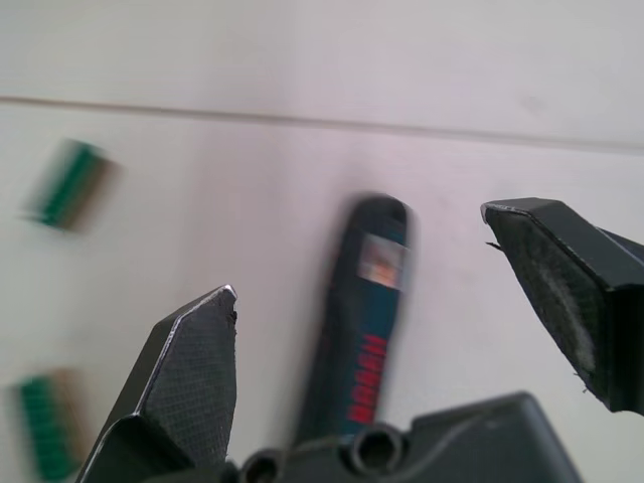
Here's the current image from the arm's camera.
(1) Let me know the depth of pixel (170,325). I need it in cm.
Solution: Roughly 7.9 centimetres from the viewpoint.
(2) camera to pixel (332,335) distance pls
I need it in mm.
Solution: Roughly 179 millimetres from the viewpoint.
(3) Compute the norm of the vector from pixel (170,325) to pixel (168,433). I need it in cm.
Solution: Around 2.1 centimetres.
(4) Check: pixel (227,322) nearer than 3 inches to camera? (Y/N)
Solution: N
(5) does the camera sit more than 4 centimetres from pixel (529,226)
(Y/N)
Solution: Y
